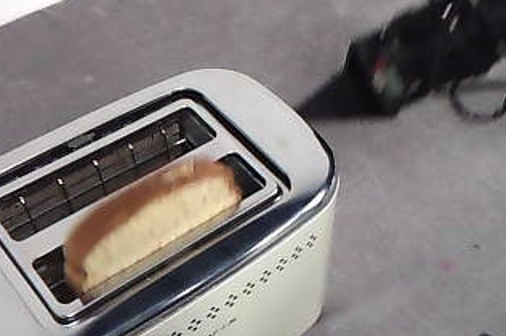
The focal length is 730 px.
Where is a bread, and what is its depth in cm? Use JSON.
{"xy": [151, 220], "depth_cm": 39.2}
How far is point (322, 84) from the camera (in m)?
0.776
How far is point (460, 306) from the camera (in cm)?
61.8
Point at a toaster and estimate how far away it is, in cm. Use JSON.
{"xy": [231, 296], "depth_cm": 43.4}
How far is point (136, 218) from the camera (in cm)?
38.5
